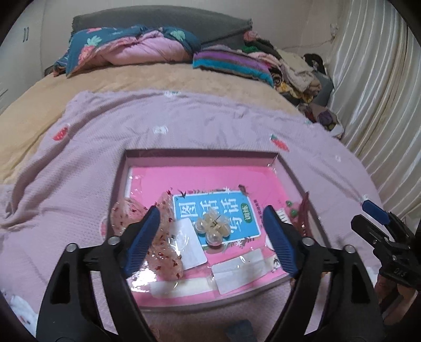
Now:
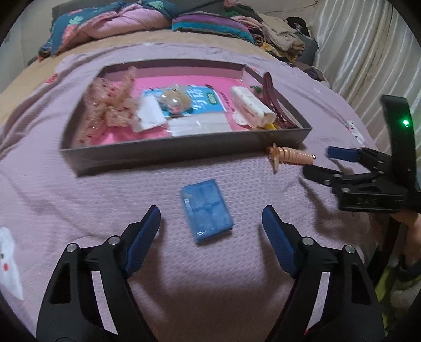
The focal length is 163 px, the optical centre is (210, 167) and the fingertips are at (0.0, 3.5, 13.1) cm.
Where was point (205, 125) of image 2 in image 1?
[244, 268]
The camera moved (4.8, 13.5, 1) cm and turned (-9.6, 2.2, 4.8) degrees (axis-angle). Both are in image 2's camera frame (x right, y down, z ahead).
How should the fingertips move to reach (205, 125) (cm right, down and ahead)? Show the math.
Match in image 1: (244, 268)
Lens distortion: too large to triangulate
Depth: about 17.4 cm
Right of the camera: about -0.5 cm
Down from the camera: about -4.7 cm
From the fingertips = (right, down, depth) - fingertips = (-0.5, -4.7, 17.4) - (0.0, 3.5, 13.1) = (-0.5, -8.2, 4.3) cm
Between the fingers? no
